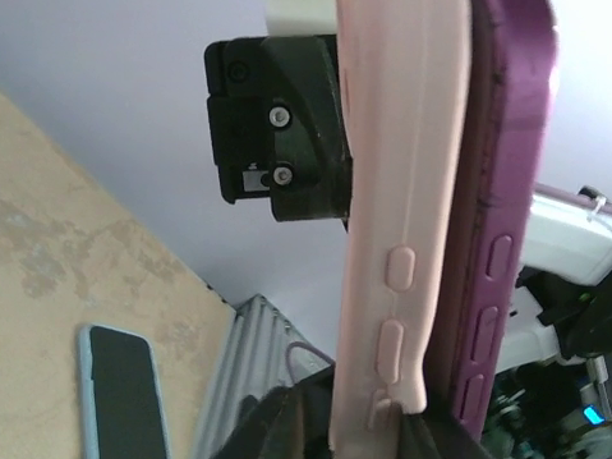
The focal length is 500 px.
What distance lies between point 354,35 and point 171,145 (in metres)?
0.671

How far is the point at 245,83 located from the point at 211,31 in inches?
20.03

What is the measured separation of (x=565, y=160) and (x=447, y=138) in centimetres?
72.4

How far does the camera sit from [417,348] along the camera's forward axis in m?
0.068

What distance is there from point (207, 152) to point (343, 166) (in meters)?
0.604

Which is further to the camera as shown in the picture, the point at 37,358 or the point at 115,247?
the point at 115,247

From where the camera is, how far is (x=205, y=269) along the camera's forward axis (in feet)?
2.552

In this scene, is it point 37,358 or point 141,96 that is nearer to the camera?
point 37,358

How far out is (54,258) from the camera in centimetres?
50.2

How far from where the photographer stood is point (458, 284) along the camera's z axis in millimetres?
68

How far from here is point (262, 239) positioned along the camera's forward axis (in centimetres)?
76.5

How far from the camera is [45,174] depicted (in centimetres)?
57.5

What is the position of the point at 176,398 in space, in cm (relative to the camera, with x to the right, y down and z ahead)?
(-13.1, 17.1, 51.4)

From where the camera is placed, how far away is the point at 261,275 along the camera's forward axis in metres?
0.794

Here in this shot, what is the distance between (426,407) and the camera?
0.078m

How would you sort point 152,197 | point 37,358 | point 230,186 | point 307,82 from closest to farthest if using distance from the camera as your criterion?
1. point 307,82
2. point 230,186
3. point 37,358
4. point 152,197

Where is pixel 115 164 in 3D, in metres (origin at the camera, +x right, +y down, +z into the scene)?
(-0.260, -0.089, 0.705)

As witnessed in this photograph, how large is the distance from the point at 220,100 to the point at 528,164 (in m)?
0.152

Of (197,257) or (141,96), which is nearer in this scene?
(141,96)

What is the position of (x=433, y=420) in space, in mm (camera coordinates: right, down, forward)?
(19, 29, 74)

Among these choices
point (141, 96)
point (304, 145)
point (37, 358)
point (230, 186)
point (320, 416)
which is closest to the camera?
point (304, 145)

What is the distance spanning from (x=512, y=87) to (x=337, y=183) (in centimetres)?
7.8

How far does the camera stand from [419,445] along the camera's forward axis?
69 millimetres
